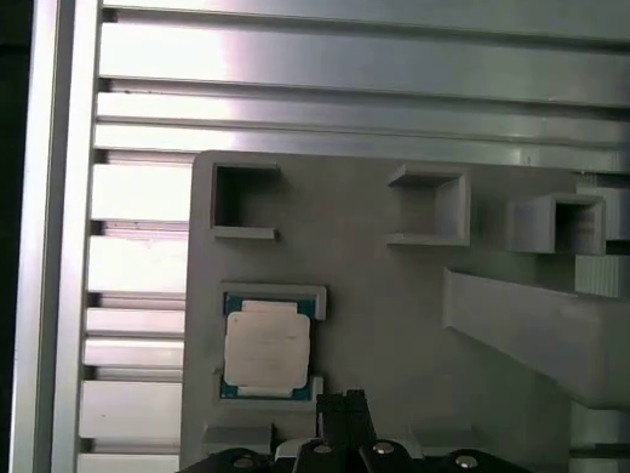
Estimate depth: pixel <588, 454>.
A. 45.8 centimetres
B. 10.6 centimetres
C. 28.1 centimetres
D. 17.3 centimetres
C
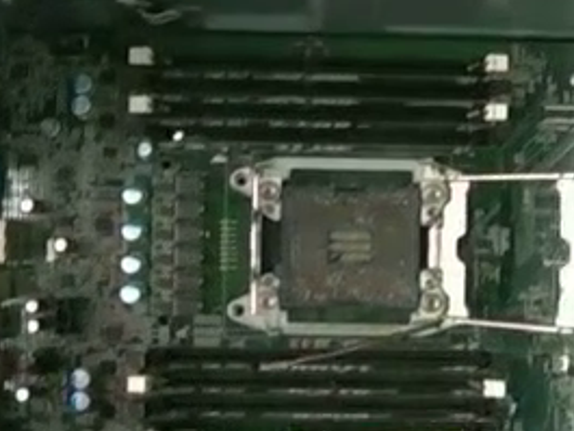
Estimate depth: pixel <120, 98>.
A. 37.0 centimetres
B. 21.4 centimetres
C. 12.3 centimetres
A
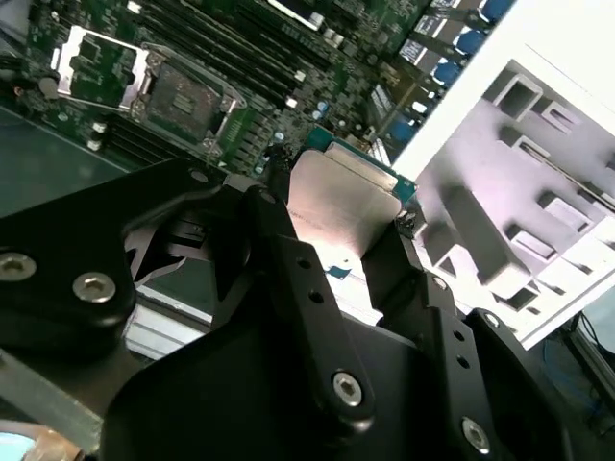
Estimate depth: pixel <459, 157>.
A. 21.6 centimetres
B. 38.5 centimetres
B
